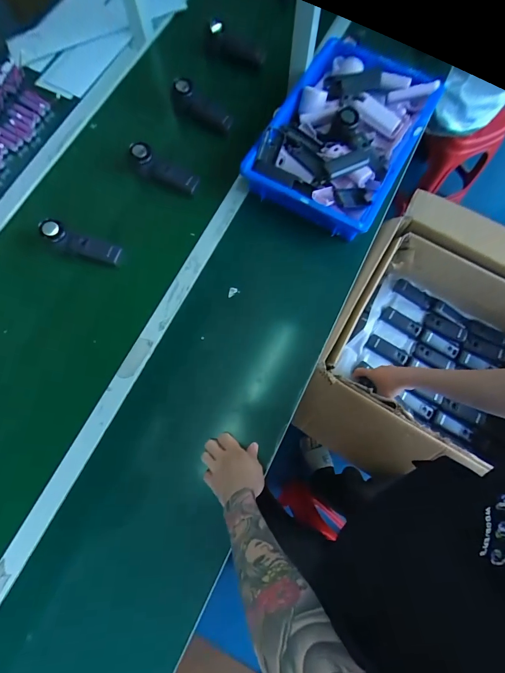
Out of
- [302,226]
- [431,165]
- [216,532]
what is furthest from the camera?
[431,165]

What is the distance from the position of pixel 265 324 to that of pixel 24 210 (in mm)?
654

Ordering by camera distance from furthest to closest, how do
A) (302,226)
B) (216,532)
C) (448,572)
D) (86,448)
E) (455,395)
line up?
(216,532) → (302,226) → (86,448) → (455,395) → (448,572)

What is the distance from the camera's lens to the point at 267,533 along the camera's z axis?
15.61 inches

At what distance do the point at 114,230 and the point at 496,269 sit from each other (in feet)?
3.176

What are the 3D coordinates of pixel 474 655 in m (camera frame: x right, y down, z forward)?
(0.233, 0.334, 0.346)

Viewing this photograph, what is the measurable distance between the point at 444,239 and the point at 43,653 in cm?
118.4

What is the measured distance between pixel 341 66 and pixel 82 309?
811mm

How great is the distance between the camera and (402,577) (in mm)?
436

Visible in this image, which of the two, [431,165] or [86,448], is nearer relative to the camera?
[86,448]

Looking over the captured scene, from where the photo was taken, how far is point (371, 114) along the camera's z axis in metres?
0.715

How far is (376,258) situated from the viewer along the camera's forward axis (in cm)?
74.1

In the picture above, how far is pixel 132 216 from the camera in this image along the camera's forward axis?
85.2cm

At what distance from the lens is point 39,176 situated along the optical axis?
0.750m

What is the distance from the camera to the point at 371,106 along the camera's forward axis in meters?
0.715

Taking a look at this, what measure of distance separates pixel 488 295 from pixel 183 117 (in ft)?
2.919

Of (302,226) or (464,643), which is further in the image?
(302,226)

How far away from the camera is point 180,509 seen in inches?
35.68

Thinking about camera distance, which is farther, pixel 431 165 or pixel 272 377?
pixel 431 165

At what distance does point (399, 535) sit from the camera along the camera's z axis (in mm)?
477

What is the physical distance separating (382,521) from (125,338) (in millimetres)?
629

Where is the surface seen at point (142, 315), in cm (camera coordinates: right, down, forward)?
(-25.4, -4.9, 76.5)

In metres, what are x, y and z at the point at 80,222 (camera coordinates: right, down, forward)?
(-0.447, -0.296, 0.861)
